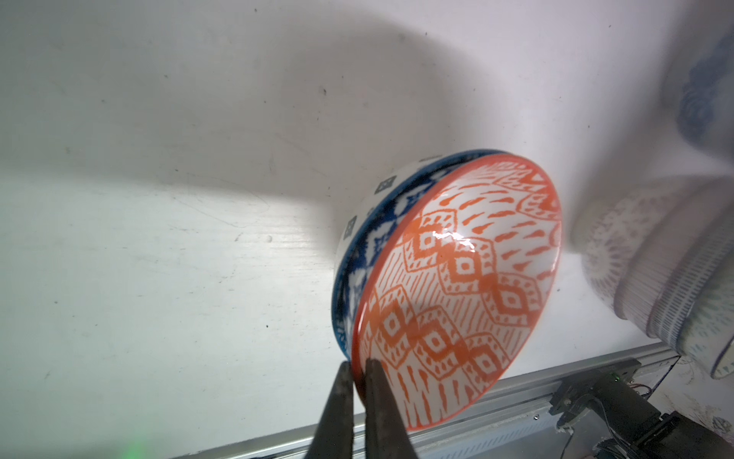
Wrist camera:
The gripper is lined up with the blue-patterned bowl located at (x=369, y=238) once it moves 2 mm to the right and 47 mm up.
The blue-patterned bowl located at (x=369, y=238) is at a depth of 83 mm.
To be level with the orange bowl located at (x=457, y=287), the gripper must still advance 58 mm.
The orange bowl located at (x=457, y=287) is positioned to the gripper's right.
